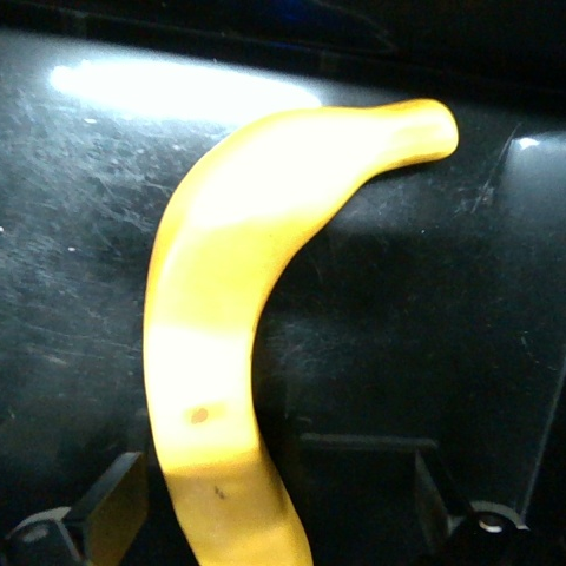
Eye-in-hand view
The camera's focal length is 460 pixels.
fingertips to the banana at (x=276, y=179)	101 millimeters
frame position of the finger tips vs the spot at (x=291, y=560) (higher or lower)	higher
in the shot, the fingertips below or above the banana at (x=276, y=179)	below
